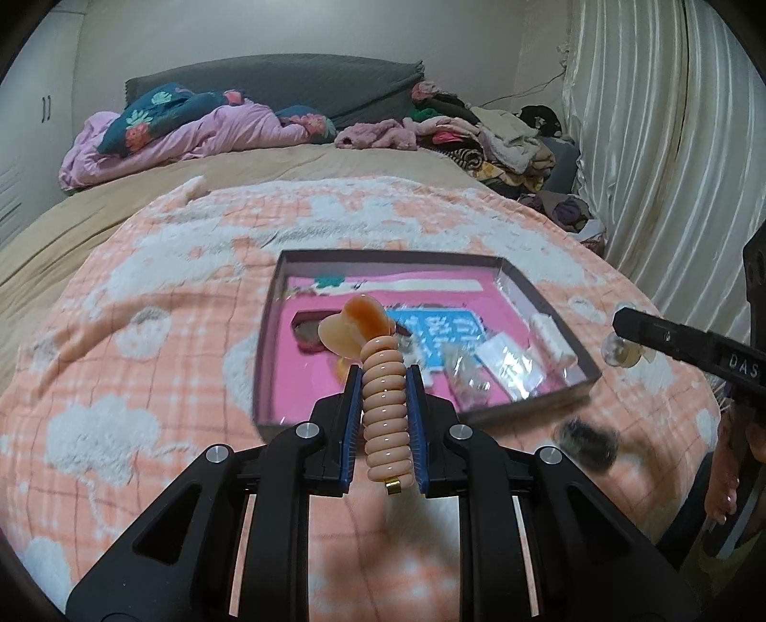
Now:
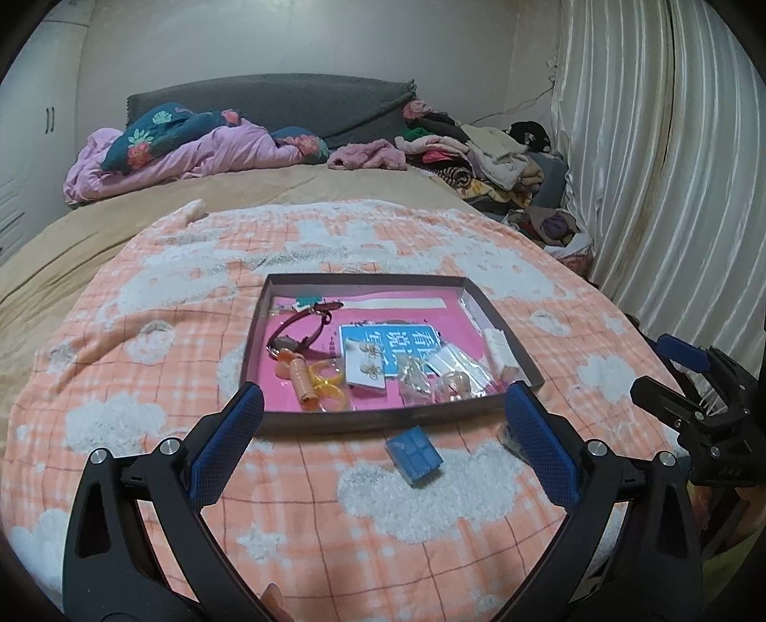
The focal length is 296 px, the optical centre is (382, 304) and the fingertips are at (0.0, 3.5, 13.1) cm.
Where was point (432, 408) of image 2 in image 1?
[495, 408]
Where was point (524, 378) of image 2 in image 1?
[578, 370]
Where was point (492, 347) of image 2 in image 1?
[544, 334]
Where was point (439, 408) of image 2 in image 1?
[502, 408]
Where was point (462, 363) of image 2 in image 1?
[514, 353]
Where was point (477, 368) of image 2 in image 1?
[528, 359]
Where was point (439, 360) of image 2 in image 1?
[490, 350]
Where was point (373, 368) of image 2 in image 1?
[415, 361]
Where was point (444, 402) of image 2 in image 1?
[508, 400]
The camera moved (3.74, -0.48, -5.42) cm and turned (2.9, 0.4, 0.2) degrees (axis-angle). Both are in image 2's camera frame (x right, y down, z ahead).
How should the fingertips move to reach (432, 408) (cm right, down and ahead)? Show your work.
Match in image 1: (495, 408)
Lens distortion: too large to triangulate
Depth ~ 24.4 cm
Right of the camera ~ 4.4 cm
Down from the camera ~ 9.0 cm
From the fingertips = (right, down, depth) - fingertips = (4.4, 9.0, 24.4) - (0.0, 3.5, 13.1) = (4.4, 5.5, 11.3) cm
Would the fingertips close on that exact spot? no
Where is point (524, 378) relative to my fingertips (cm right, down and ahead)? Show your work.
Match in image 1: (578, 370)
Lens distortion: too large to triangulate
Depth ~ 30.2 cm
Right of the camera ~ 16.3 cm
Down from the camera ~ 8.4 cm
From the fingertips = (right, down, depth) - fingertips = (16.3, 8.4, 30.2) - (0.0, 3.5, 13.1) = (16.3, 4.9, 17.1) cm
Would the fingertips close on that exact spot? no
